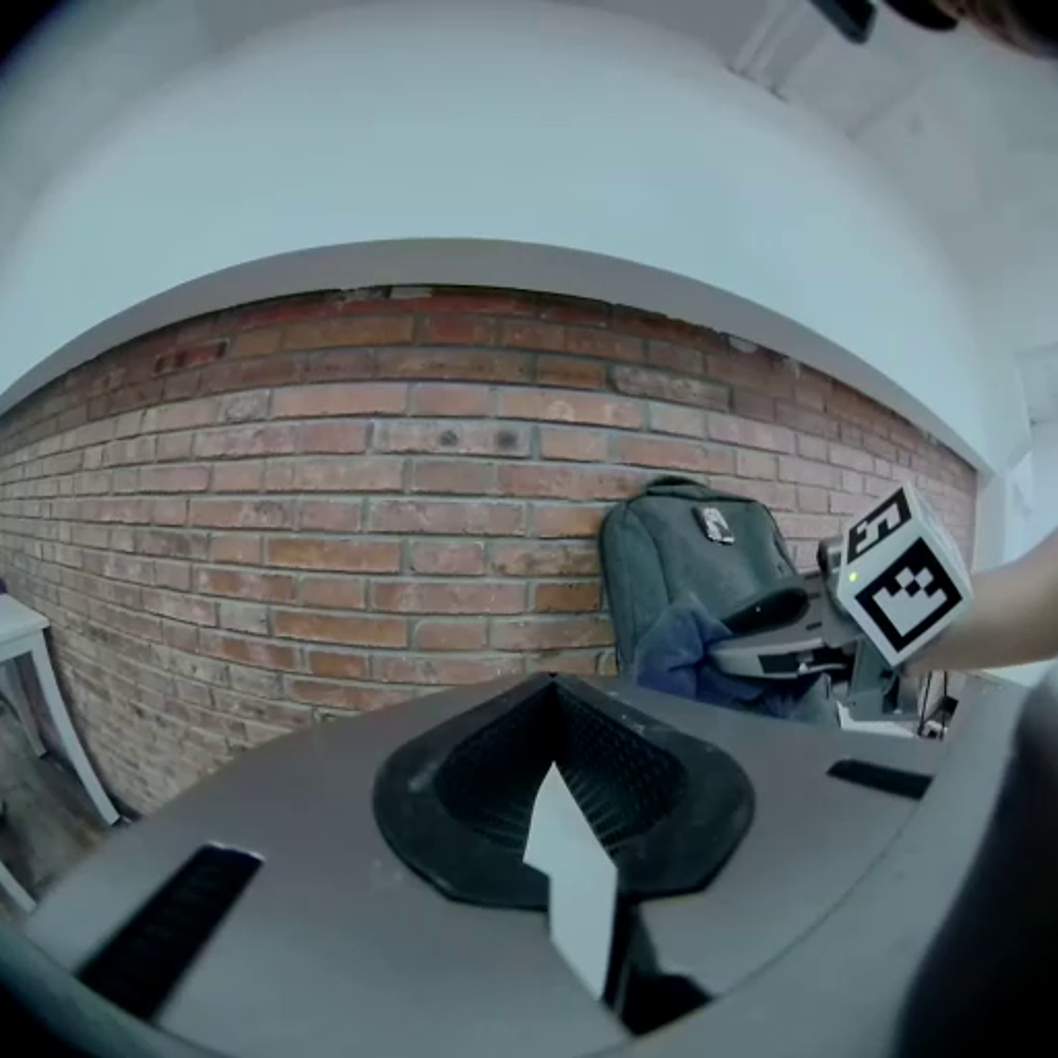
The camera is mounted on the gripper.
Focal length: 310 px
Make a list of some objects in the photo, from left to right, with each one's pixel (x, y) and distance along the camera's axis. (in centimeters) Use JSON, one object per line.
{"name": "dark green backpack", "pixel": [656, 548], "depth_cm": 34.3}
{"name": "blue cloth", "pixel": [672, 658], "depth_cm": 22.2}

